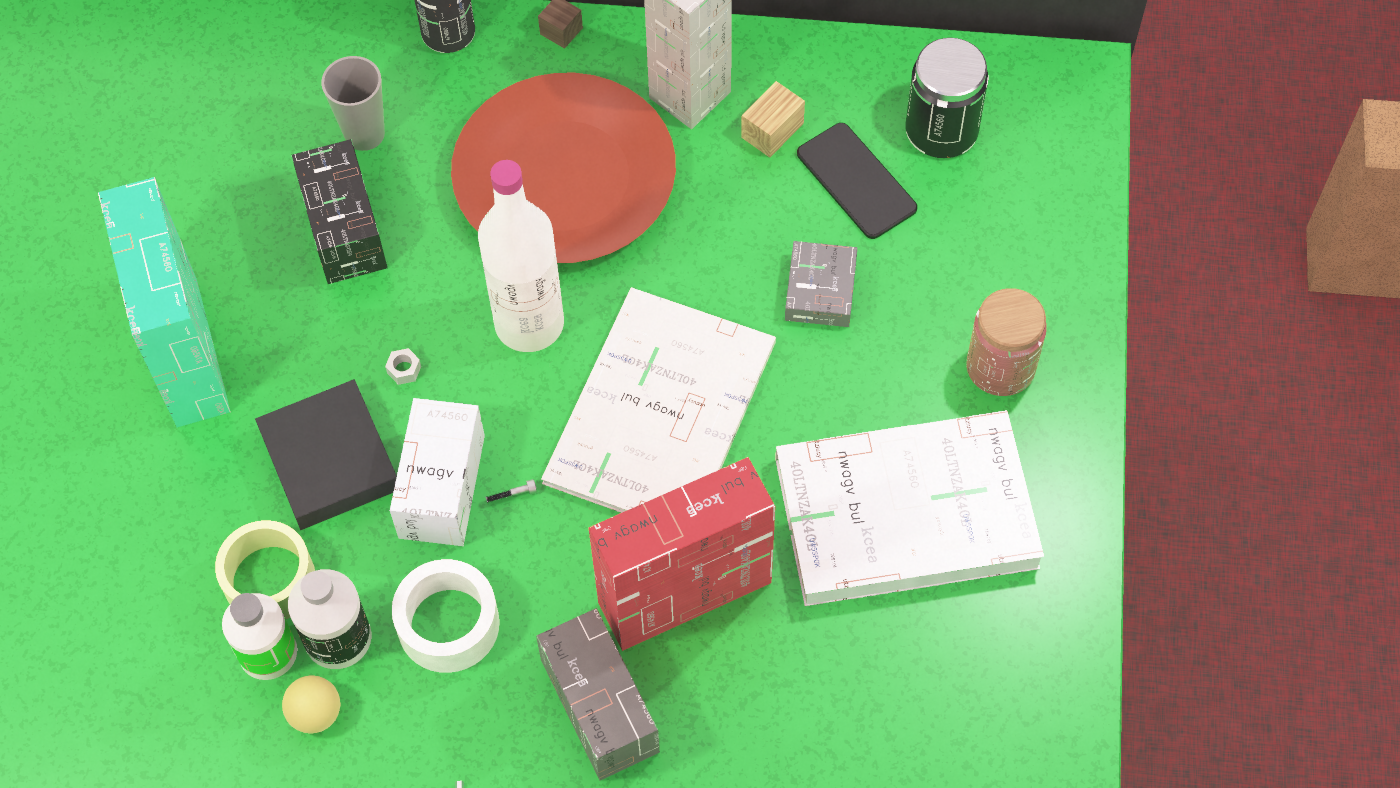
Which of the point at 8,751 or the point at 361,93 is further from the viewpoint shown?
the point at 361,93

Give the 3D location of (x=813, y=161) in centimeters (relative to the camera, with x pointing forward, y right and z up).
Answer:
(257.8, 12.7, 26.1)

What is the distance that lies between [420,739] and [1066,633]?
0.659 meters

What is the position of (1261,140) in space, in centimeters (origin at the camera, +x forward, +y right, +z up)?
(360.8, 88.2, 39.8)

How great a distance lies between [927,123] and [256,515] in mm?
841

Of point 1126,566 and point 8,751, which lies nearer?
point 8,751

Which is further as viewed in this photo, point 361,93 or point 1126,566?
point 1126,566

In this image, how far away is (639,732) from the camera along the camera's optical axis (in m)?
2.212

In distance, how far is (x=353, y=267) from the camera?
2506mm

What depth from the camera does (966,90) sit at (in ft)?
8.128

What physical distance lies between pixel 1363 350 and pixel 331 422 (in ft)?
5.655

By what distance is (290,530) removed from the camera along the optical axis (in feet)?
7.666

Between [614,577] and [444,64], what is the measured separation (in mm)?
774

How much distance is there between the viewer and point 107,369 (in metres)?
2.476

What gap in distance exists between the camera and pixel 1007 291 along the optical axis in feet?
7.806

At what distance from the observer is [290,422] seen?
241.0 centimetres

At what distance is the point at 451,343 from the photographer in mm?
2487

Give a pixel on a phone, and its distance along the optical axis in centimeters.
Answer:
(857, 180), 256.6 centimeters
